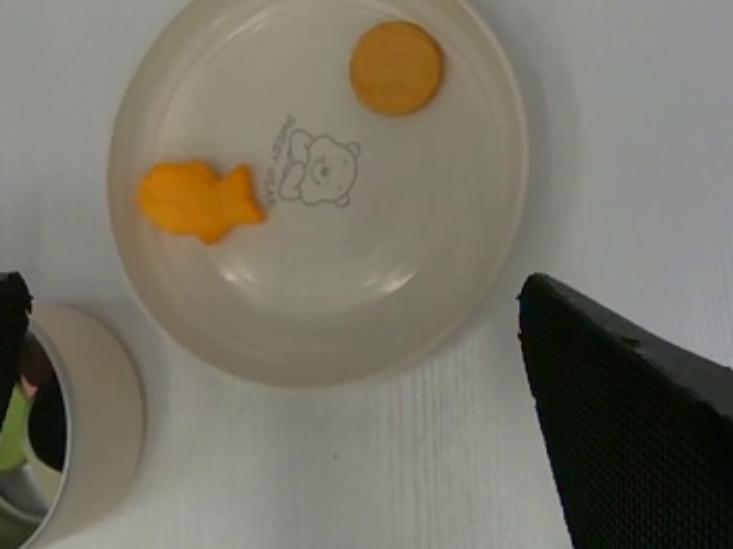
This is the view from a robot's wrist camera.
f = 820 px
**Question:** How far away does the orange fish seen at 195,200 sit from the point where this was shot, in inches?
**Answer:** 15.1

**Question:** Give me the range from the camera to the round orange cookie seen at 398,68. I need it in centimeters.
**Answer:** 36.3

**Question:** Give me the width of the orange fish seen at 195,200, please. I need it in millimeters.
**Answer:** 38

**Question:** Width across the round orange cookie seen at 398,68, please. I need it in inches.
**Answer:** 1.7

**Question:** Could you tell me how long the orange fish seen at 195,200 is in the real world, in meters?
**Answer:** 0.060

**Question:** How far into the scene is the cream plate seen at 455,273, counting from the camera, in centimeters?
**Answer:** 34.5

